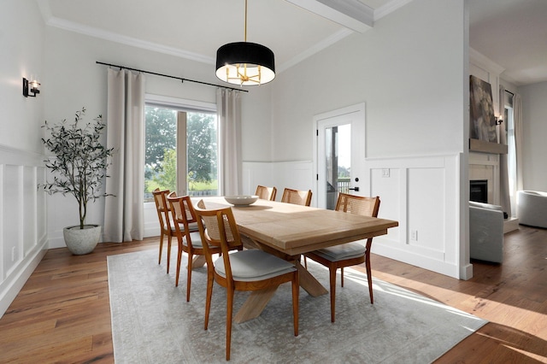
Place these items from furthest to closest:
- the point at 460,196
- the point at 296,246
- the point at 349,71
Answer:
the point at 349,71 > the point at 460,196 > the point at 296,246

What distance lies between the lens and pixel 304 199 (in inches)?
115

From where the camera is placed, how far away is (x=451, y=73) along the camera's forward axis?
2709mm

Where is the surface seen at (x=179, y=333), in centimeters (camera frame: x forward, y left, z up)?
(171, 60, -97)

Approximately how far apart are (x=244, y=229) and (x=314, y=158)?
10.2 ft

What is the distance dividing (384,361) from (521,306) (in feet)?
4.84

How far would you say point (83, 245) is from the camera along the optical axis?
335 centimetres

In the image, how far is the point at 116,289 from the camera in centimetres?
238

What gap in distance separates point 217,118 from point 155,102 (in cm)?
106

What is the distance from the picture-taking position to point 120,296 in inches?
88.4

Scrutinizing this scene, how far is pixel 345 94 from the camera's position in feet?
12.9

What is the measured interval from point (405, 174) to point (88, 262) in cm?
384

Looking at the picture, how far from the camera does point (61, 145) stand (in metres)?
3.47

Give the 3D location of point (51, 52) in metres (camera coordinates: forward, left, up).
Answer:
(3.67, 3.06, 1.78)

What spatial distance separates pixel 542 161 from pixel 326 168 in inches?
211

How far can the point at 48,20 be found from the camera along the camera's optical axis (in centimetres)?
360

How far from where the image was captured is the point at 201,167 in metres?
4.89

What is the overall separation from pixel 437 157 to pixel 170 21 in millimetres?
3821

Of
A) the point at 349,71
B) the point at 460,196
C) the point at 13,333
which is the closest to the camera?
the point at 13,333

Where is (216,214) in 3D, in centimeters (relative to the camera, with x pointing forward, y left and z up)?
(147, 32, -18)

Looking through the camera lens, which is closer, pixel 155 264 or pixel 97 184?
pixel 155 264

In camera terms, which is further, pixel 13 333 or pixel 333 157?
pixel 333 157

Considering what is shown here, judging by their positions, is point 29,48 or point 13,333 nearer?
point 13,333
